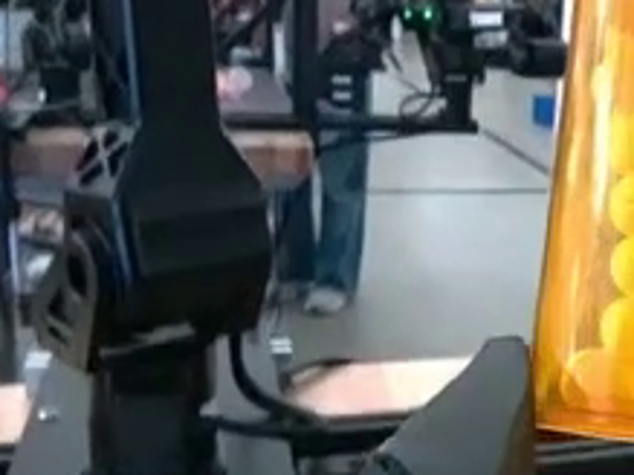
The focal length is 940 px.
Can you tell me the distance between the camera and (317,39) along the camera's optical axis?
177.7 cm

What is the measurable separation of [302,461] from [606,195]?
40.0 cm

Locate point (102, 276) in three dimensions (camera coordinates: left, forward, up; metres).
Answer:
(0.083, 0.414, -0.016)

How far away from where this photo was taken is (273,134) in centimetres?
151.1

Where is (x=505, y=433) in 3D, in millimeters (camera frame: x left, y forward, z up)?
(-16, 78, -17)

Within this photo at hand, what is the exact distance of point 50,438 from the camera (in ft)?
1.644

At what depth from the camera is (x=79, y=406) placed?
53.0cm

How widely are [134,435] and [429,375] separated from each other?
198 mm

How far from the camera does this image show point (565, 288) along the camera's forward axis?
0.100 m

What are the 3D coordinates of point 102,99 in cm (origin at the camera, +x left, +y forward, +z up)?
(8.6, 42.8, 5.8)

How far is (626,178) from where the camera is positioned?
98mm

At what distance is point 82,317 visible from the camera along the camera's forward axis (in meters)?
0.426

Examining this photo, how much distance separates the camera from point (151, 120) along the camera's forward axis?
410 millimetres

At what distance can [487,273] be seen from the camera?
329.3cm
